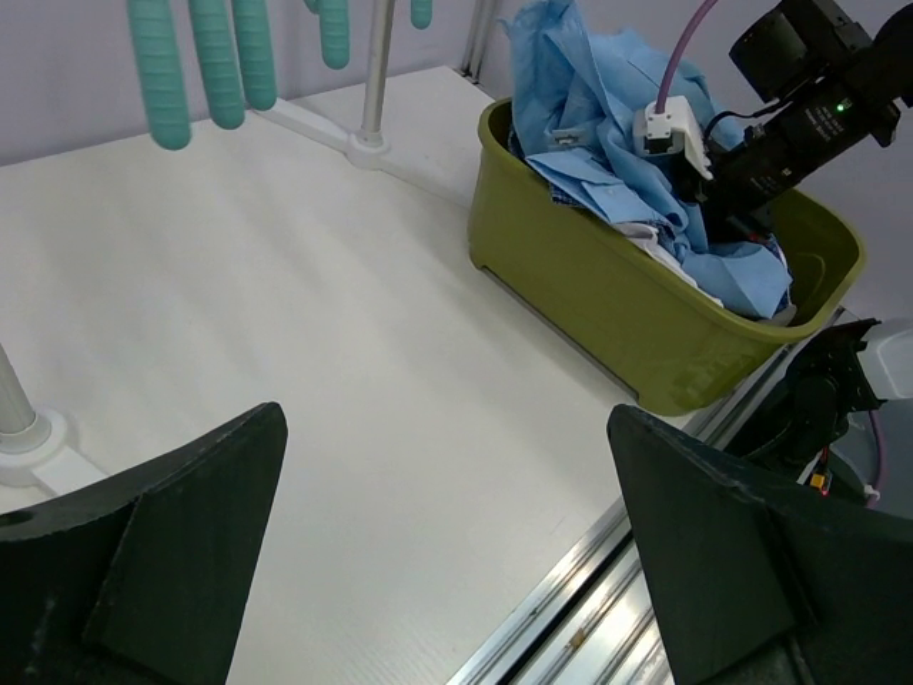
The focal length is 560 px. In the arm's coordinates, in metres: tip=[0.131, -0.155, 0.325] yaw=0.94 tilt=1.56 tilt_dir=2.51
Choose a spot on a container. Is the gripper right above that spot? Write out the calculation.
Container: at (682, 350)
Spot straight below the gripper: (361, 658)
Error right in the picture: about 0.261 m
Error up in the picture: about 0.251 m
Picture right, in the arm's axes = (cos(yaw), sin(yaw)) = (cos(0.94), sin(0.94)) = (0.590, 0.808)
Picture up, in the arm's axes = (-sin(yaw), cos(yaw)) = (-0.808, 0.590)
Move = error right * picture right + error up * picture up = 0.261 * (0.590, 0.808) + 0.251 * (-0.808, 0.590) = (-0.049, 0.359) m
Goal = tip + move = (0.131, -0.155) + (-0.049, 0.359) = (0.082, 0.204) m
Length of the move = sqrt((-0.049)^2 + 0.359^2) = 0.362 m
Lined up (within 0.02 m)? 0.362 >= 0.02, so no
